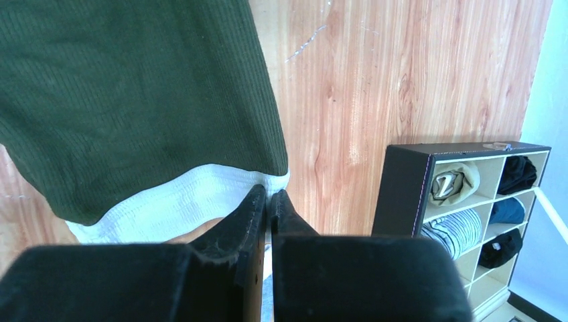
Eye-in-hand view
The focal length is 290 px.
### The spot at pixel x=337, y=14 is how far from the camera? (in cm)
~21.4cm

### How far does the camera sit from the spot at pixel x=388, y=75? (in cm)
~26.3cm

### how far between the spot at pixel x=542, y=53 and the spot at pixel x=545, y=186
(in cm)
~21.4cm

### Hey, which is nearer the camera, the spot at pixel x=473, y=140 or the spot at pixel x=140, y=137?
The spot at pixel x=140, y=137

